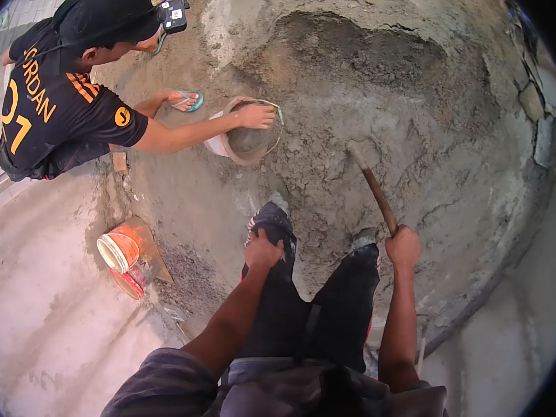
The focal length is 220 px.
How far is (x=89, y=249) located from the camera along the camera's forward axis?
98.6 centimetres

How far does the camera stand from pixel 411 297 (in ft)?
1.18

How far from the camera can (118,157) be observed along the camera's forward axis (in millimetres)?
1078

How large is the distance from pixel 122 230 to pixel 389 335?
1487 mm

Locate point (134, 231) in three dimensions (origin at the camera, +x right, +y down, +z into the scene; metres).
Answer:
(-0.949, 0.150, 1.182)

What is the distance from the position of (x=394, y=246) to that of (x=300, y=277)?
83.8 cm

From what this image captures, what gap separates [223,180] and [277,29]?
0.73 meters

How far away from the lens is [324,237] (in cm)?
100.5

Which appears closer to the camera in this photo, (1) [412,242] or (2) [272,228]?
(1) [412,242]

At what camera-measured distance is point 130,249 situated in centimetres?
113.2

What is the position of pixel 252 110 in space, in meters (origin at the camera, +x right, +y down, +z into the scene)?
(-0.081, -0.328, 0.657)

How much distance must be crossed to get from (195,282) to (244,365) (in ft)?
4.18

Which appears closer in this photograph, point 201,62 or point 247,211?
point 201,62

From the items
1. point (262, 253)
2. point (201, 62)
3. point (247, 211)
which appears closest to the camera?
point (262, 253)

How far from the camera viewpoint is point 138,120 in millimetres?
407

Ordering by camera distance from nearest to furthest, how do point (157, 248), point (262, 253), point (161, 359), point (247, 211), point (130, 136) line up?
point (161, 359) < point (130, 136) < point (262, 253) < point (247, 211) < point (157, 248)

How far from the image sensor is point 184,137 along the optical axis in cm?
54.2

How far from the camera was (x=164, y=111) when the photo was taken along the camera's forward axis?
919 millimetres

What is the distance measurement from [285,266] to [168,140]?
1.649 ft

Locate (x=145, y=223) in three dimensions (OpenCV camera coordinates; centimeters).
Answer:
(-92.7, 10.6, 129.7)

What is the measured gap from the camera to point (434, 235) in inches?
35.04

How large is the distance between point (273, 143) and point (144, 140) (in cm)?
54.6

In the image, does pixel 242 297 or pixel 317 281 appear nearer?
pixel 242 297
